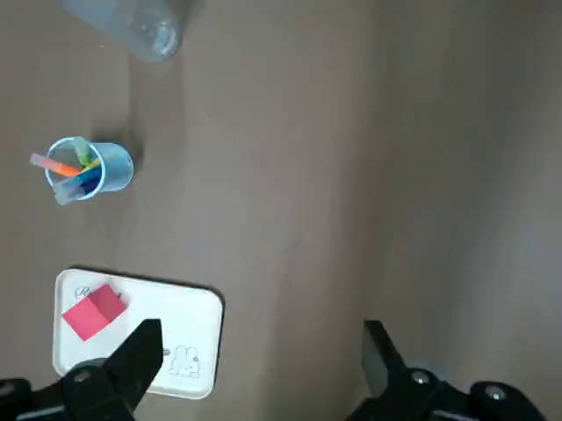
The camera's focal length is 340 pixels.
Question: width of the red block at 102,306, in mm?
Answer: 56 mm

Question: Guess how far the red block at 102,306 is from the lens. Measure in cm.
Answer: 56.7 cm

